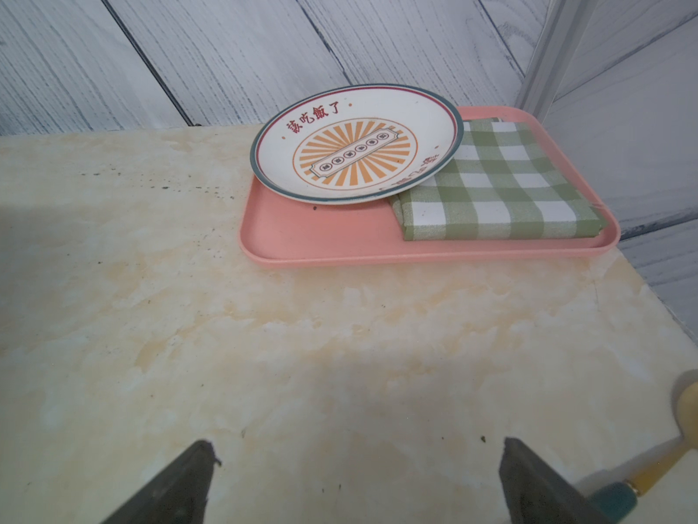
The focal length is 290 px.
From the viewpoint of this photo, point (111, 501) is 6 in away.
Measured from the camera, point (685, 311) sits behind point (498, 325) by 1 in.
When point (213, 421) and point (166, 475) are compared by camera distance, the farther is point (213, 421).
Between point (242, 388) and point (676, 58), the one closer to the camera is point (242, 388).
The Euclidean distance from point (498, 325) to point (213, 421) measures 7 in.
